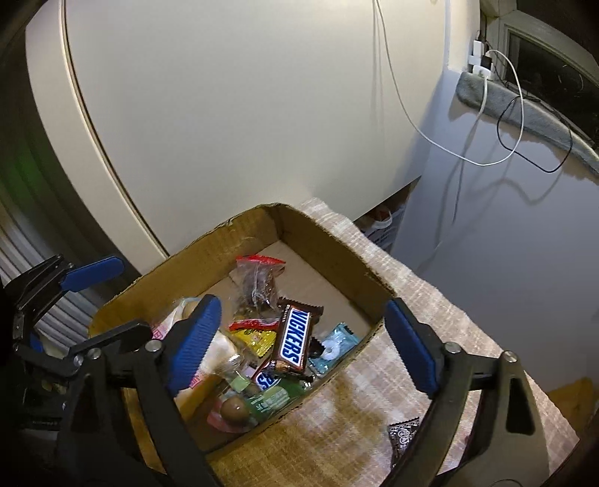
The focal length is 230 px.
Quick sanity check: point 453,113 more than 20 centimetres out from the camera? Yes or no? Yes.
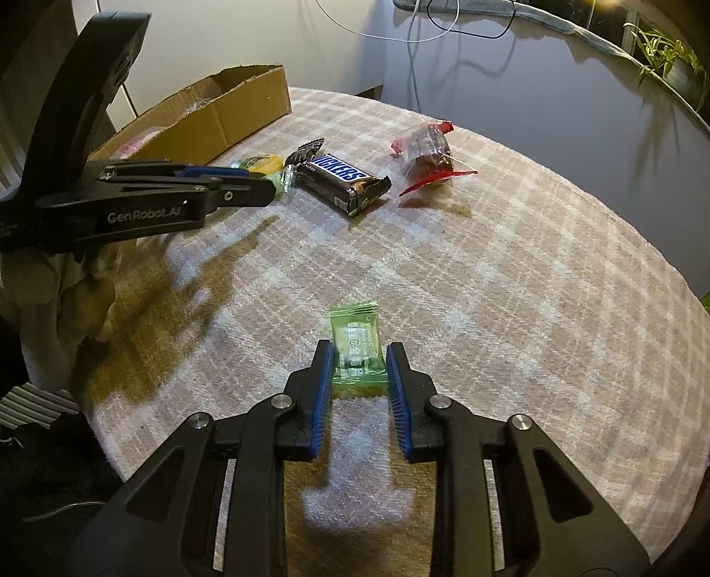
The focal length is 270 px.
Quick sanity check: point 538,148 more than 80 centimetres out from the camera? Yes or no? No.
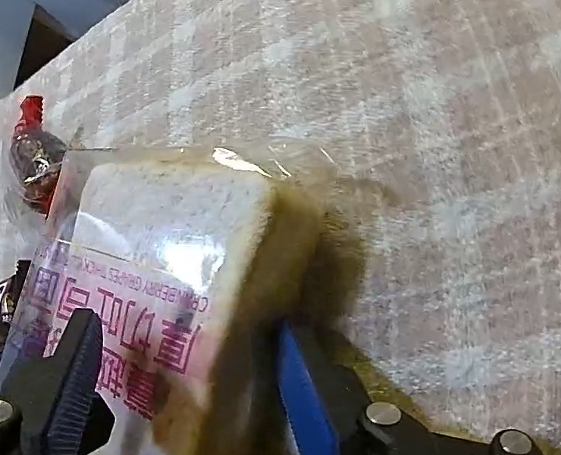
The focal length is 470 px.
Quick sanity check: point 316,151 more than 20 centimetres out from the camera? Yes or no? No.
